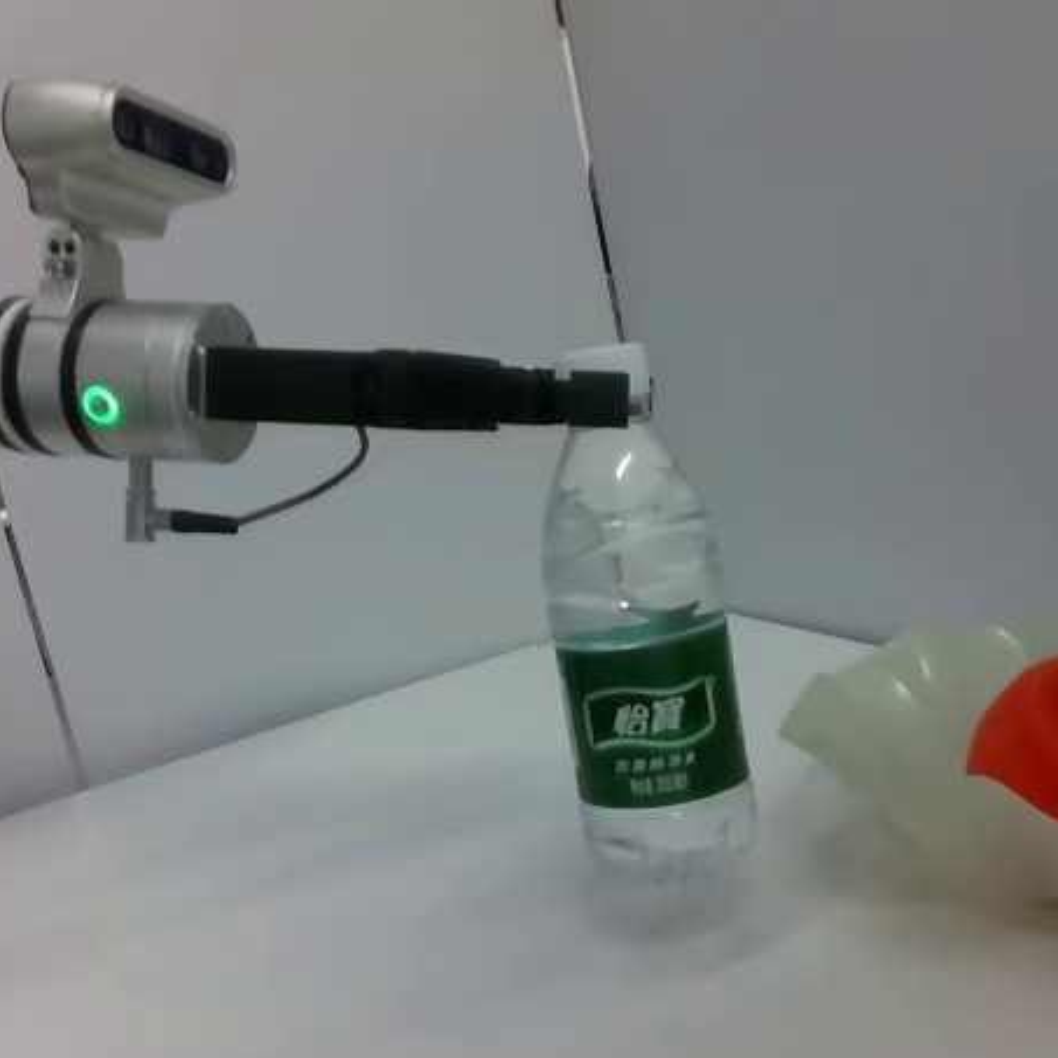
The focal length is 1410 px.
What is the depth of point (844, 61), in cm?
68.7
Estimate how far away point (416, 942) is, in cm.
54.3
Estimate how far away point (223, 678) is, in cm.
88.6
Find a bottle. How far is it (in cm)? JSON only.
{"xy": [627, 543], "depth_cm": 46.3}
